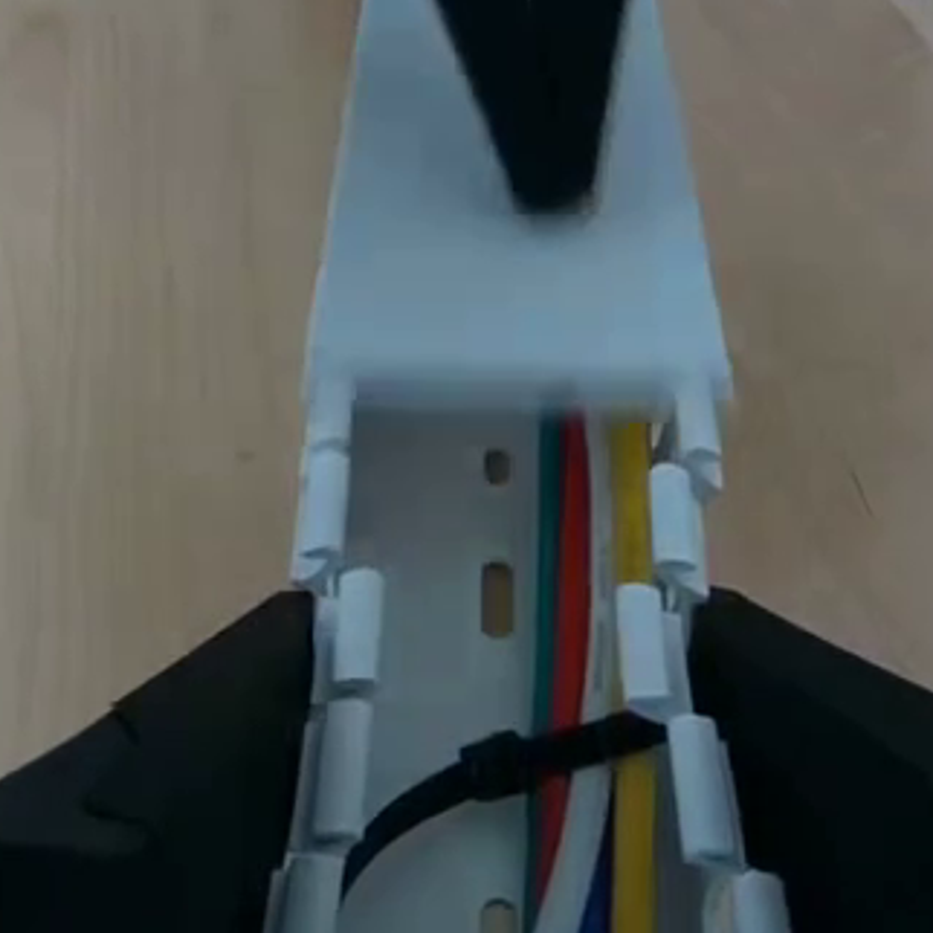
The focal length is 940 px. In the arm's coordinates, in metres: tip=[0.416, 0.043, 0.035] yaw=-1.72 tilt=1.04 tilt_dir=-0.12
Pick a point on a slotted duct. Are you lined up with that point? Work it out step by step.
Slotted duct: pixel (491, 563)
Going straight down, the gripper lands at: (511, 713)
Error right in the image: about -0.001 m
Error up in the image: about 0.023 m
Image right, in the arm's axes = (cos(yaw), sin(yaw)) = (cos(-1.72), sin(-1.72)) = (-0.149, -0.989)
Image up, in the arm's axes = (-sin(yaw), cos(yaw)) = (0.989, -0.149)
Move = error right * image right + error up * image up = -0.001 * (-0.149, -0.989) + 0.023 * (0.989, -0.149) = (0.023, -0.002) m
Goal = tip + move = (0.416, 0.043) + (0.023, -0.002) = (0.439, 0.041) m
Length of the move = sqrt(0.023^2 + (-0.002)^2) = 0.023 m
Lined up (within 0.02 m)? 0.023 >= 0.02, so no
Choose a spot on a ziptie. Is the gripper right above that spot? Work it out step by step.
Ziptie: pixel (491, 772)
Going straight down, the gripper lands at: (511, 713)
Error right in the image: about -0.003 m
Error up in the image: about -0.009 m
Image right, in the arm's axes = (cos(yaw), sin(yaw)) = (cos(-1.72), sin(-1.72)) = (-0.149, -0.989)
Image up, in the arm's axes = (-sin(yaw), cos(yaw)) = (0.989, -0.149)
Move = error right * image right + error up * image up = -0.003 * (-0.149, -0.989) + (-0.009) * (0.989, -0.149) = (-0.008, 0.004) m
Goal = tip + move = (0.416, 0.043) + (-0.008, 0.004) = (0.408, 0.047) m
Length of the move = sqrt((-0.008)^2 + 0.004^2) = 0.009 m
Lined up (within 0.02 m)? 0.009 < 0.02, so yes
